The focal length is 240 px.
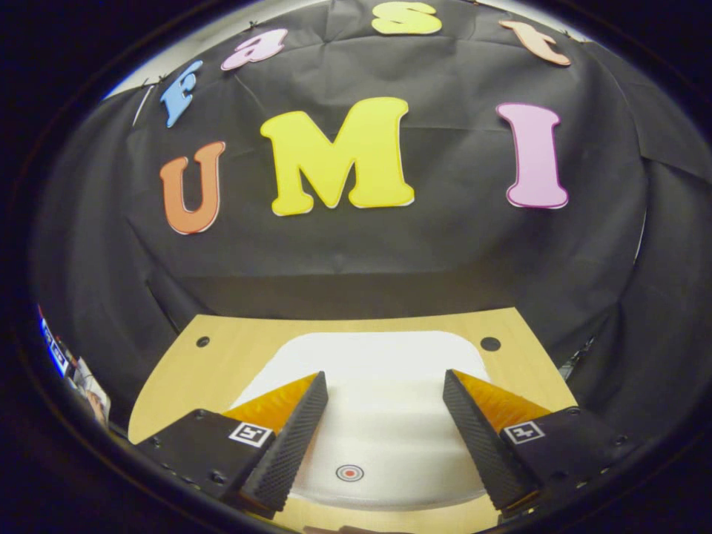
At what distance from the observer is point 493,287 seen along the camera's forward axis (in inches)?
23.02

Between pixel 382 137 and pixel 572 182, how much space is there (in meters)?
0.49

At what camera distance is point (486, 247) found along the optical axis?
20.35 inches

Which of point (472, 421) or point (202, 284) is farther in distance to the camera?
point (202, 284)

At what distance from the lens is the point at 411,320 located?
0.67 m

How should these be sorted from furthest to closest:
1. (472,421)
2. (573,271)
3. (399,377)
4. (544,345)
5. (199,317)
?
(199,317)
(544,345)
(573,271)
(399,377)
(472,421)

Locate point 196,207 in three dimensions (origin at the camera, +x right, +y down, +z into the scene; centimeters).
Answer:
(-50.5, -21.2, 59.1)

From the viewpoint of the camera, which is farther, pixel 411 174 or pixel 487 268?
pixel 487 268

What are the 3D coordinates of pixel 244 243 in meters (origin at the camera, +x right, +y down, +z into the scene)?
(-0.324, -0.078, 0.624)

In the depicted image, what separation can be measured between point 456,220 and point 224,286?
0.73 metres

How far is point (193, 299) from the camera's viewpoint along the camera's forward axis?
2.534 feet

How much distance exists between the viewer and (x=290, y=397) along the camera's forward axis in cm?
11.2

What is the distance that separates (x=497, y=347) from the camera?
0.51 metres

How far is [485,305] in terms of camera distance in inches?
24.86

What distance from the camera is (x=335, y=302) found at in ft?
2.23

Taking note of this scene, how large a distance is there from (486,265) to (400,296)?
0.831ft

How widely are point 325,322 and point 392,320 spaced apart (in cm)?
20.5

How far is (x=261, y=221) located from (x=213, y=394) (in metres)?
0.55

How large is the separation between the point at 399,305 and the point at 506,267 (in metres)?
0.33

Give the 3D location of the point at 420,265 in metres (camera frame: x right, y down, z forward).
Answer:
(0.161, -0.004, 0.579)

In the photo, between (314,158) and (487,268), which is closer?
(314,158)

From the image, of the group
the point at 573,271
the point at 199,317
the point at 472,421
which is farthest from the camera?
the point at 199,317

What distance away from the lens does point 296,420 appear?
0.09 metres
